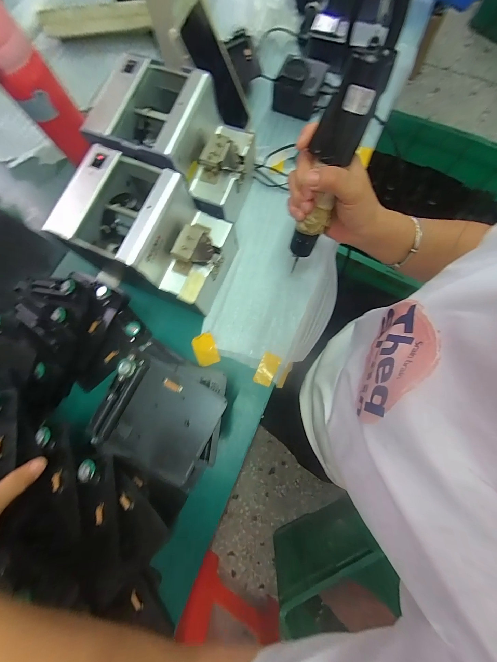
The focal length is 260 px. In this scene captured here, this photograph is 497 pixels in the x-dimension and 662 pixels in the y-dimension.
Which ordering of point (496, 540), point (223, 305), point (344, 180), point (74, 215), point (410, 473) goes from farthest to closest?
point (223, 305), point (74, 215), point (344, 180), point (410, 473), point (496, 540)

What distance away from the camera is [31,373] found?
13.74 inches

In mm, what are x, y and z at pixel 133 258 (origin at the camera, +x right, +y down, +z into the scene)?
(-126, -80, 288)

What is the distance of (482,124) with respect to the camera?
1287 mm

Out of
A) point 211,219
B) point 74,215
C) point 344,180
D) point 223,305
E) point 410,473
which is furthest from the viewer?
point 223,305

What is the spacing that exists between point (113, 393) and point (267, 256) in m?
0.296

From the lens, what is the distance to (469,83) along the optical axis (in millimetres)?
1278

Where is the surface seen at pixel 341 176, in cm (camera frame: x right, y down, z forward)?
(9.3, -15.5, 26.4)

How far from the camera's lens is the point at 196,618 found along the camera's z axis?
806mm

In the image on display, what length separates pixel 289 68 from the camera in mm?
418

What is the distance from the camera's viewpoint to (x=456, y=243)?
0.352 m

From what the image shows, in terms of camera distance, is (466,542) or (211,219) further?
(211,219)

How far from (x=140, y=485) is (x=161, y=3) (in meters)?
0.607

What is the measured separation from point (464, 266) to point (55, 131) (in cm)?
56.0

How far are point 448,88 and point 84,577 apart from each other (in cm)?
211.8

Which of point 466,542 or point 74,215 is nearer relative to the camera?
point 466,542

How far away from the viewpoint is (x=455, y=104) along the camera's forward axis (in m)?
1.291

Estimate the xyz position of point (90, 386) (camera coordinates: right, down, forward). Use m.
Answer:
(-0.245, 0.087, 0.408)

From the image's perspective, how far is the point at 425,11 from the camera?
0.506 meters

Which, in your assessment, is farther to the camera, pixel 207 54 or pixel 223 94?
pixel 223 94

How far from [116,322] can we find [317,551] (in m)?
0.906

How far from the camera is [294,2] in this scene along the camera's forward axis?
473 mm

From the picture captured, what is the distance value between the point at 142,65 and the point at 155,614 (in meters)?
0.701
